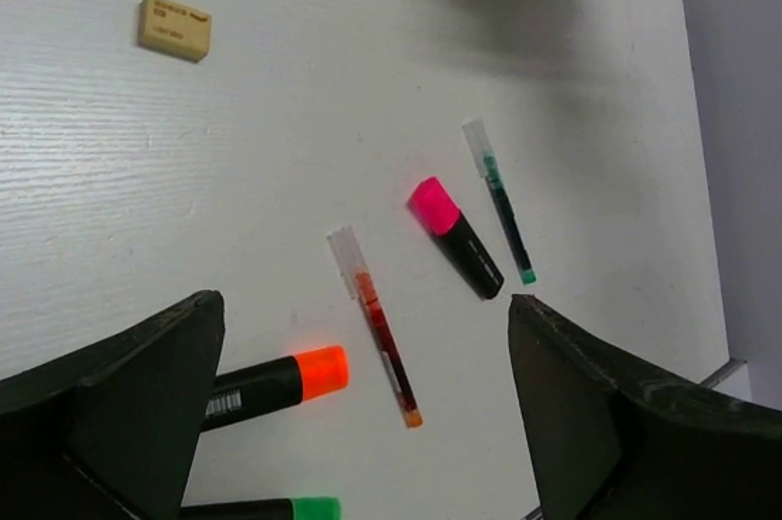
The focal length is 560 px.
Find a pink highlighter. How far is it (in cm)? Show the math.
Pixel: (432, 205)
Opposite edges: (443, 250), (472, 229)
Size in pixels = sqrt((472 - 443)^2 + (250 - 229)^2) = 36 px
Physical size ≈ 2.5 cm
Depth = focal length * physical size / size in pixels = 560 * 2.5 / 36 = 38.9 cm
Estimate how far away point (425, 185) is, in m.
0.39
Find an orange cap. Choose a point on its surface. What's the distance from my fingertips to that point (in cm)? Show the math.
Where the fingertips would meet: at (363, 305), depth ≈ 14.9 cm
Orange cap: at (323, 368), depth ≈ 31.3 cm
Forward = object depth - fingertip depth = 31.3 - 14.9 = 16.4 cm
Right of the fingertips ≈ -2.8 cm
Down from the fingertips ≈ 5.4 cm
Straight-line distance = sqrt(forward^2 + right^2 + down^2) = sqrt(16.4^2 + (-2.8)^2 + 5.4^2) = 17.5 cm
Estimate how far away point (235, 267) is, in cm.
30.0
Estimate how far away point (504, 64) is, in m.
0.47
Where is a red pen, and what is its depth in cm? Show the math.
Pixel: (344, 245)
Opposite edges: (338, 231), (417, 427)
Size in pixels = sqrt((417 - 338)^2 + (427 - 231)^2) = 211 px
Physical size ≈ 14.1 cm
Depth = focal length * physical size / size in pixels = 560 * 14.1 / 211 = 37.4 cm
